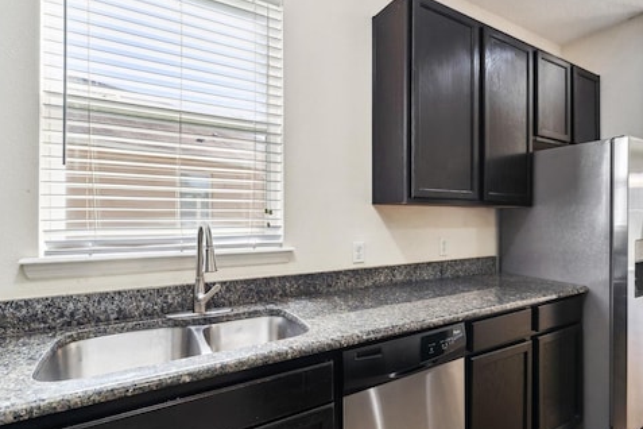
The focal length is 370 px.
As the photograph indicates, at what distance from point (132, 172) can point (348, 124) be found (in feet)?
3.46

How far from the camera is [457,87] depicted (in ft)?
6.43

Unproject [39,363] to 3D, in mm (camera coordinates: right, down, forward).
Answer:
(-777, 417, 1138)

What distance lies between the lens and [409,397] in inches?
56.5

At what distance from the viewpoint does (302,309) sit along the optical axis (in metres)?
1.64

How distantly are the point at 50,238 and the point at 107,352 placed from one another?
47 cm

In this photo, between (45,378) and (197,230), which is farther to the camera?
(197,230)

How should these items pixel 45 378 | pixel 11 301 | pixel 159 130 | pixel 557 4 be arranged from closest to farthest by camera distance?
1. pixel 45 378
2. pixel 11 301
3. pixel 159 130
4. pixel 557 4

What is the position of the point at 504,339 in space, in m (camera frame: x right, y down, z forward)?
(0.89, 0.60, 1.69)

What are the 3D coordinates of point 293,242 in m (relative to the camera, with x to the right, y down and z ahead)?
(-0.13, 0.14, 1.89)

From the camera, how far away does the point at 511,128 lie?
7.16 ft

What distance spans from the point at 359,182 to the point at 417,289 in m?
0.68

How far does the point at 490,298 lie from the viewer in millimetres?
1757

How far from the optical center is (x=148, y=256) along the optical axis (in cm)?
161

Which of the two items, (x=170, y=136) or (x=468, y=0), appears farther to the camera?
(x=468, y=0)

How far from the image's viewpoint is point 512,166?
7.22 ft

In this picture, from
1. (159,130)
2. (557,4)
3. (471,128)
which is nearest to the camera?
(159,130)

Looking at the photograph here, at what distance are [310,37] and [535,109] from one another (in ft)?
4.98

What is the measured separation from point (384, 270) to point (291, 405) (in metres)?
1.09

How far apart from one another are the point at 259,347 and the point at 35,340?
750 mm

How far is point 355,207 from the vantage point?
206 cm

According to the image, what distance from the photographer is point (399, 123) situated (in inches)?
73.4

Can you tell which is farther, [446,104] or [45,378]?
[446,104]
